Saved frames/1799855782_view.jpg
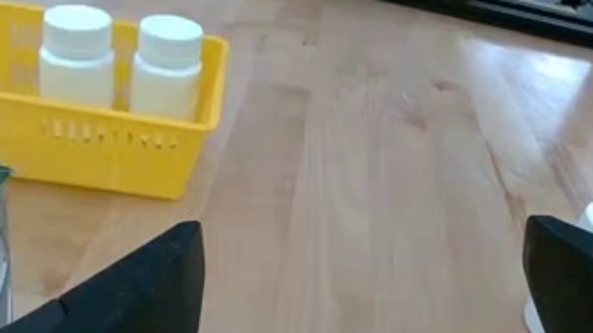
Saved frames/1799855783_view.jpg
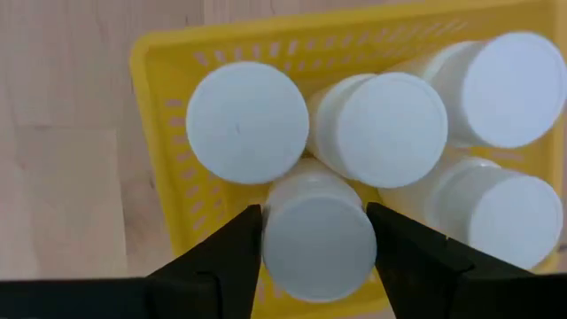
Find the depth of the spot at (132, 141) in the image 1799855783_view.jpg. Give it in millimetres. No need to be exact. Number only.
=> 150
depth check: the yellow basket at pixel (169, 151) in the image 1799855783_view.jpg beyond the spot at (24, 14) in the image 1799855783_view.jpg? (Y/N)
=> N
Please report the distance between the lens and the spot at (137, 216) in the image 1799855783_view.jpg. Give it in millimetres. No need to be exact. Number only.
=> 156
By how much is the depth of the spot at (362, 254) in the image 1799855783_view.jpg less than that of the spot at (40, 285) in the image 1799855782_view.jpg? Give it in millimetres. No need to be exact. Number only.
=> 174
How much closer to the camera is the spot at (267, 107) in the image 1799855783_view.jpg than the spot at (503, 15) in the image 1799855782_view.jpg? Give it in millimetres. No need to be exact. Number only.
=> 611
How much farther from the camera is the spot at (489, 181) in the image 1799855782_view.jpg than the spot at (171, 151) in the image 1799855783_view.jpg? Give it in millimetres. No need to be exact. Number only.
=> 293
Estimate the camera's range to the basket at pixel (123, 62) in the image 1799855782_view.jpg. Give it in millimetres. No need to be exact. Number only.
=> 355
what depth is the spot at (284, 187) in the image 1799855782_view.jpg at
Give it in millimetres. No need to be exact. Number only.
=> 348
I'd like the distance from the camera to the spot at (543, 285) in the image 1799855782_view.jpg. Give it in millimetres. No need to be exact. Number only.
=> 100
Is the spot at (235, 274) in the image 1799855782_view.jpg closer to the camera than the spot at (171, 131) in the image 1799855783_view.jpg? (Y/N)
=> N
